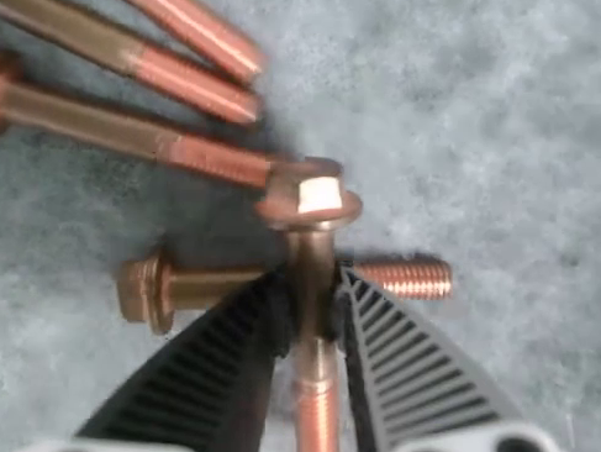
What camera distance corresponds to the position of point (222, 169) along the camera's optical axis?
129 millimetres

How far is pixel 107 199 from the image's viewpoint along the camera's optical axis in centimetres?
14.1

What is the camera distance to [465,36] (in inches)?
4.93

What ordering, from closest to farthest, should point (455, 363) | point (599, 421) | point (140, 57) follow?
point (455, 363), point (140, 57), point (599, 421)

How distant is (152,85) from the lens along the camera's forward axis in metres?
0.126

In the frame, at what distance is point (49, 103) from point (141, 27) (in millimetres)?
27

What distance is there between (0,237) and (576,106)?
145 millimetres

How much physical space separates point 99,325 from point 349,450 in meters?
0.075

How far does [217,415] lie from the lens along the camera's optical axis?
87 millimetres

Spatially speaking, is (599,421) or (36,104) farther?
(599,421)

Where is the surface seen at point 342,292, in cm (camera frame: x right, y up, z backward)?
(0.8, -1.3, -11.1)

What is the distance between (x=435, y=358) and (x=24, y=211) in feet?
0.355

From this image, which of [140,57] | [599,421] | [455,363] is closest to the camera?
[455,363]

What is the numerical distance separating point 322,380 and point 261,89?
6.9 cm

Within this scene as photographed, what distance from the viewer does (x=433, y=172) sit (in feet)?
0.441

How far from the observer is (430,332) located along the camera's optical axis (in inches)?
3.82

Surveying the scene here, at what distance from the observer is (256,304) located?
11.3 centimetres

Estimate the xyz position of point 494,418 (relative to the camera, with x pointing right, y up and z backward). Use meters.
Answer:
(0.027, -0.027, -0.079)

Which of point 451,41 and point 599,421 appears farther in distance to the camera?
point 599,421

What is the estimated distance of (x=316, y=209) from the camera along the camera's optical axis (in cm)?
10.4

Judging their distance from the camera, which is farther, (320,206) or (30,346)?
(30,346)

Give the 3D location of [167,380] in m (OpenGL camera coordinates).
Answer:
(-0.021, -0.025, -0.092)
